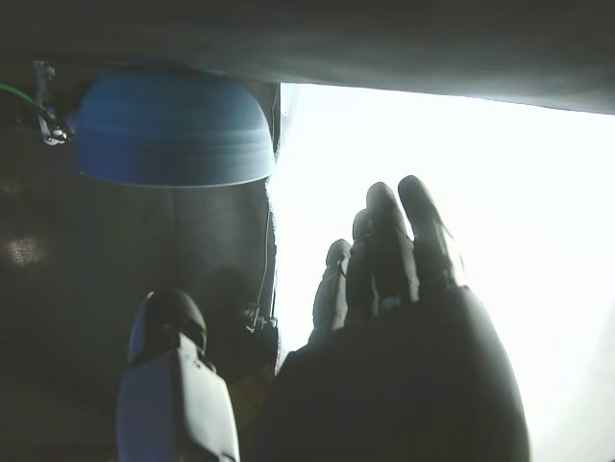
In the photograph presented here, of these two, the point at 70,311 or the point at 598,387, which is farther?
the point at 70,311

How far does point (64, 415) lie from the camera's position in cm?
59.3

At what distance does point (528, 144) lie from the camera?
0.241 metres

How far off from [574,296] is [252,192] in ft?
1.801

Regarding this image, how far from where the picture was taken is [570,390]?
26.2cm

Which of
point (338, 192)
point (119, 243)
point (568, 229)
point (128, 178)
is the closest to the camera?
point (128, 178)

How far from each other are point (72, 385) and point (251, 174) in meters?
0.702

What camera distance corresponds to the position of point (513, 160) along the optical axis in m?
0.252

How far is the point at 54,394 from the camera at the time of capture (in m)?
0.578

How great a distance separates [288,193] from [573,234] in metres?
0.387

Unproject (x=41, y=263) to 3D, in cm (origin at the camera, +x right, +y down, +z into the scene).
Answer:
(-52.1, 5.2, 52.8)

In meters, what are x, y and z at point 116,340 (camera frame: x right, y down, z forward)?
(-0.439, 0.219, 0.612)

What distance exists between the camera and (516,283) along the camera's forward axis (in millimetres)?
281

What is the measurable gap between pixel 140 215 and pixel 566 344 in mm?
676

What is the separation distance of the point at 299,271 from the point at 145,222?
32.3 centimetres

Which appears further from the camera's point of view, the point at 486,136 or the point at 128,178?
the point at 486,136

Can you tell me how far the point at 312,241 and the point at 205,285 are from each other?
31.6cm

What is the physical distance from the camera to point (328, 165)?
0.425 meters

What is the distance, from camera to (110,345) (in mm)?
609

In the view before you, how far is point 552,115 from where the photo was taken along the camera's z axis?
0.224 metres

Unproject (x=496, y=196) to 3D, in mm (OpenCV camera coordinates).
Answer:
(154, -34, 272)

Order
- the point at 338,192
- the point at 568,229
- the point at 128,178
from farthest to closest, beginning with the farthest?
1. the point at 338,192
2. the point at 568,229
3. the point at 128,178

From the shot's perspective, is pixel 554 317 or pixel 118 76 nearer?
pixel 118 76
